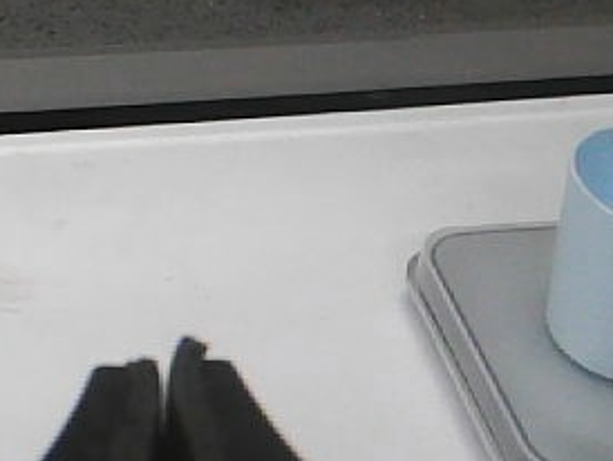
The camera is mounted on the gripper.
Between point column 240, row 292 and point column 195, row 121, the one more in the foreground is point column 240, row 292.
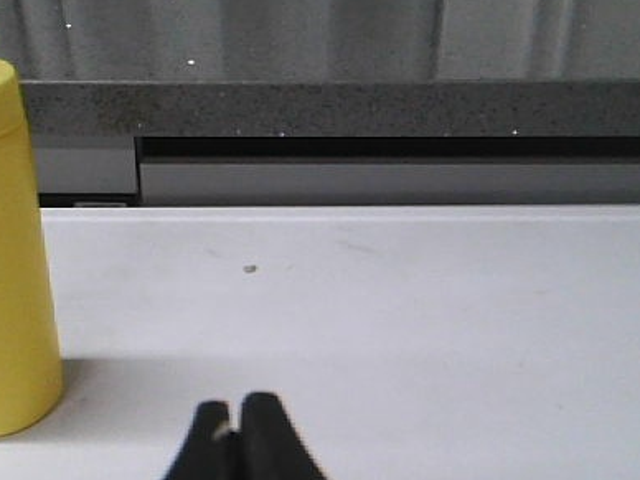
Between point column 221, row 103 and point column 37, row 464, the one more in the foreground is point column 37, row 464.
